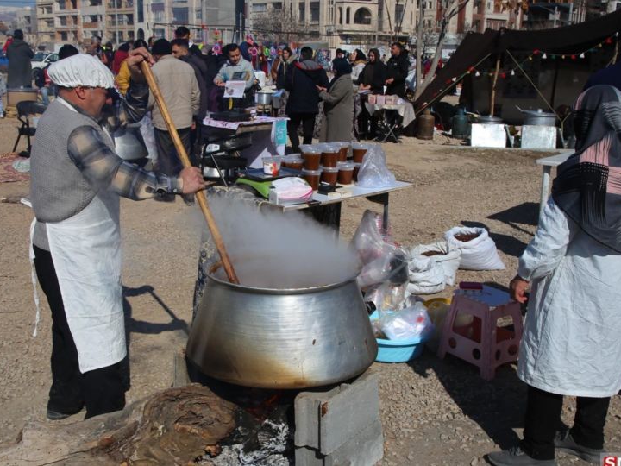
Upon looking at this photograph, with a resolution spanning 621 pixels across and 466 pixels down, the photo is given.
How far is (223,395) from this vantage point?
9.70ft

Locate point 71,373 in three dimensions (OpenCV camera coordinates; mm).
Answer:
(-1268, 743, 3453)

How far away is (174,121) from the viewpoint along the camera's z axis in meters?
7.80

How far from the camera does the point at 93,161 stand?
270 cm

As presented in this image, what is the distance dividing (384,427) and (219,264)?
4.26ft

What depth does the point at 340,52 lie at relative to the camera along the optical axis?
16.6 m

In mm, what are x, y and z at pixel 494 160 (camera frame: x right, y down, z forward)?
(3316, -1298, 12054)

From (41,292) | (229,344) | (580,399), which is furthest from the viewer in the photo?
(41,292)

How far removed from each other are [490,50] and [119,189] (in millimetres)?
13192

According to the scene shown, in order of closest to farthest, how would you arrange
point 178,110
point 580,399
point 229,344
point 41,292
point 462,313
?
point 229,344, point 580,399, point 462,313, point 41,292, point 178,110

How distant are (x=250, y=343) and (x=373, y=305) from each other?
169 centimetres

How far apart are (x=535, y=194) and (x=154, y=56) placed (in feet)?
17.9

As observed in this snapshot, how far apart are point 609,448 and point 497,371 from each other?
92 cm

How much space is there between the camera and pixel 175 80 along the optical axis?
25.4 feet

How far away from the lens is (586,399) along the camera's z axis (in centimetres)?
311

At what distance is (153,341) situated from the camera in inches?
176

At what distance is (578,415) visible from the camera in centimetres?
321

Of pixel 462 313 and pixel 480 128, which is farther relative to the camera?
pixel 480 128

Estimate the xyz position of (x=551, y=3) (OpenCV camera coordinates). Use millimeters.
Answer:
(18197, -17308, 50694)

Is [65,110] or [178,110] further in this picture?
[178,110]

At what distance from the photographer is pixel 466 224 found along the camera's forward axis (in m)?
7.63

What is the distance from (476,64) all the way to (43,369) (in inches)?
497

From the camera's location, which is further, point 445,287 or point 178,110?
point 178,110
